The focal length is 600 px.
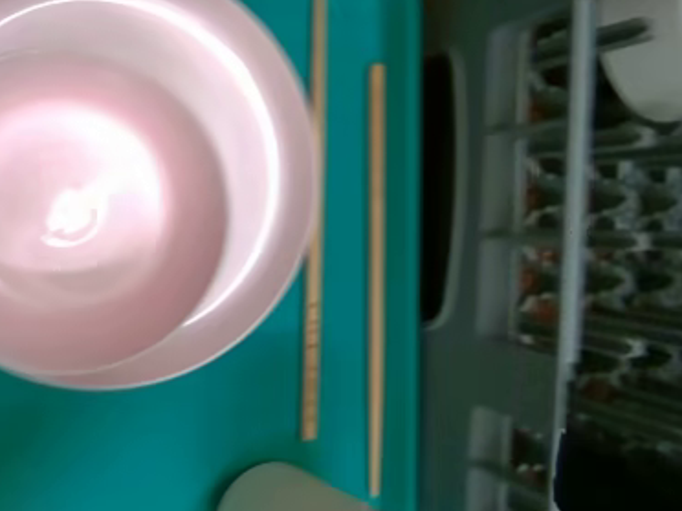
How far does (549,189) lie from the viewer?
0.293 m

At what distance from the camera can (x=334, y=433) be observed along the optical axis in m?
0.328

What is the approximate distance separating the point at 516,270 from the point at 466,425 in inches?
3.28

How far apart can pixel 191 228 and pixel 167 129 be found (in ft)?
0.156

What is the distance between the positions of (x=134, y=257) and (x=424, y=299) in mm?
159

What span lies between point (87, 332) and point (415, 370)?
176 mm

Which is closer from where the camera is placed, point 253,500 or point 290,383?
point 253,500

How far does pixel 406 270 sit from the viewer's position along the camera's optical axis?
334mm

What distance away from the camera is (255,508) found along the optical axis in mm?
268

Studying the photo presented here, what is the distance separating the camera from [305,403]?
12.35 inches

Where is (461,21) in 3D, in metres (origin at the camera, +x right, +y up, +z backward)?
(0.063, 0.124, -0.317)

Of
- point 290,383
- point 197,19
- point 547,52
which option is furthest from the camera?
point 290,383

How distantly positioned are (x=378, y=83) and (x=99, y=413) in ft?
0.715

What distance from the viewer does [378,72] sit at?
0.322 metres

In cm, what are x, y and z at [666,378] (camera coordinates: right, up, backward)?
(22.6, -8.6, -44.7)

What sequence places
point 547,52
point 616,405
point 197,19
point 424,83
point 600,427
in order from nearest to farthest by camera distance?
point 197,19, point 547,52, point 424,83, point 600,427, point 616,405

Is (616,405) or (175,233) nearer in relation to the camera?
(175,233)

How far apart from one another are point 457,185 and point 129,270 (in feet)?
0.565

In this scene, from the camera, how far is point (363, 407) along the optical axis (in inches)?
13.21

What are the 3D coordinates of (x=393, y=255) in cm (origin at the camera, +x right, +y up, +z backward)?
(2.8, 0.0, -33.3)

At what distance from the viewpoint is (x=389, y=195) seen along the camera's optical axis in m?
0.330

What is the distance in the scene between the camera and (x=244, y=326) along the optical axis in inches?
10.88

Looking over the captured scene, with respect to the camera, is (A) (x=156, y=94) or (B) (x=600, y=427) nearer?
(A) (x=156, y=94)
